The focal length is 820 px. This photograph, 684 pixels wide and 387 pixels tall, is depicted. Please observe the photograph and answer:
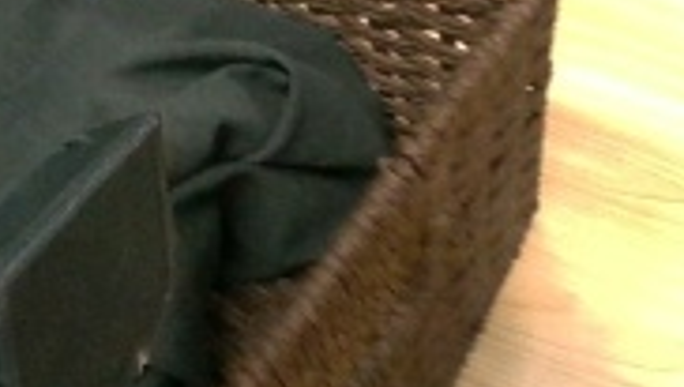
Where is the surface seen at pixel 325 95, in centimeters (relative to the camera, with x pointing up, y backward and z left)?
(3.0, -24.6, 0.5)

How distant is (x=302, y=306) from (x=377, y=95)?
0.15 metres

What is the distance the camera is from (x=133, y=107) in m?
0.25

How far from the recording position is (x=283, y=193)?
256 mm

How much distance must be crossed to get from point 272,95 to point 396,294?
0.09 m

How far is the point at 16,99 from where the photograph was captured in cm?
29.4

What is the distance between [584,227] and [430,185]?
0.14 metres

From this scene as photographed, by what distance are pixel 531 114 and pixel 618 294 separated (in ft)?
0.27

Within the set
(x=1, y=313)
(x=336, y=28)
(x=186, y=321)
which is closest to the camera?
(x=1, y=313)

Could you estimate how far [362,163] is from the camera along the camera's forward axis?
0.850 feet

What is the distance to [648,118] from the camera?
1.057ft

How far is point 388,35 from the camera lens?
0.881ft

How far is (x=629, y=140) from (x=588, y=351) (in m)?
0.10

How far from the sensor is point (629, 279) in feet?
0.91

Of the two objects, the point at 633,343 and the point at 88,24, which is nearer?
the point at 633,343

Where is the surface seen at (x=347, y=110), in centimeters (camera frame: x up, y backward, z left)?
(2.6, -25.1, -0.2)

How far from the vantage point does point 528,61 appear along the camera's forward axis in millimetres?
209

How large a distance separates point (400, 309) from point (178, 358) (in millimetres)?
72

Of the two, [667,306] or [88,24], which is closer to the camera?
[667,306]

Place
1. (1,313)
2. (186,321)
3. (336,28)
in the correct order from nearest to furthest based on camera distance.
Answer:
(1,313), (186,321), (336,28)

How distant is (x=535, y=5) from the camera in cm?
19.5

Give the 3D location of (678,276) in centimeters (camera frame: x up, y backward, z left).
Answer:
(-2.8, -27.7, -11.6)
